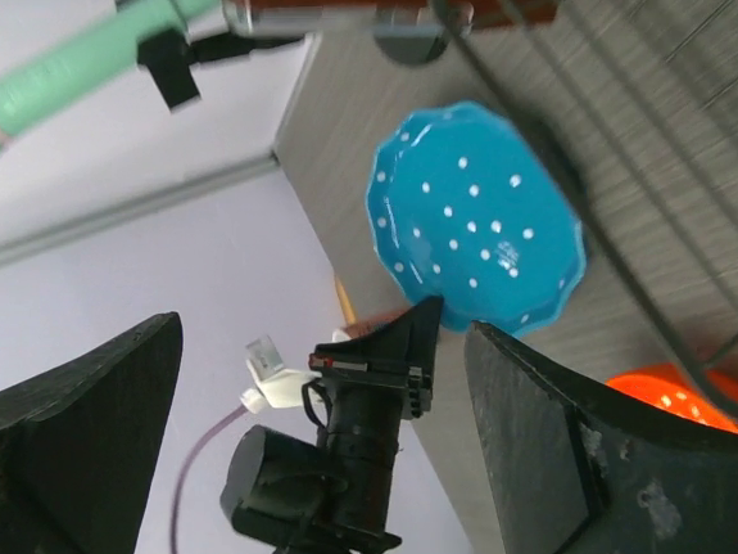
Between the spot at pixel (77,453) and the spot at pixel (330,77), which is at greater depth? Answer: The spot at pixel (330,77).
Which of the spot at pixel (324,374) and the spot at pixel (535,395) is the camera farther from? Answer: The spot at pixel (324,374).
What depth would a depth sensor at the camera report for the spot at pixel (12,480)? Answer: 0.069 m.
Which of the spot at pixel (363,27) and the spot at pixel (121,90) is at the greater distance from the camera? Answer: The spot at pixel (121,90).
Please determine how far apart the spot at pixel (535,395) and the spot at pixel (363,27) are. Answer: 0.264 m.
